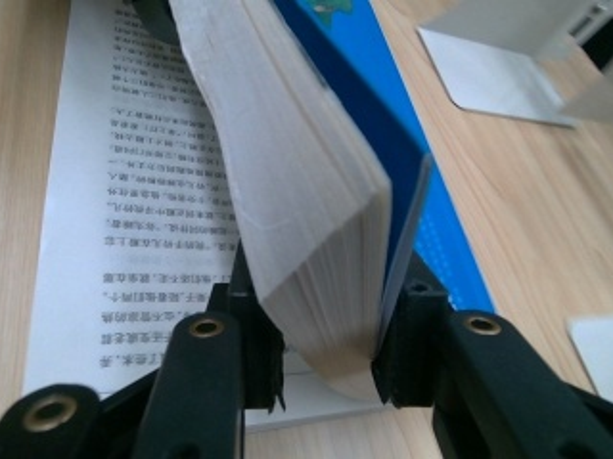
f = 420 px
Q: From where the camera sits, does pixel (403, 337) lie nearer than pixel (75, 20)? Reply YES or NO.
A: YES
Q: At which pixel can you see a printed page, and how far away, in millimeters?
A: (136, 192), 170 mm
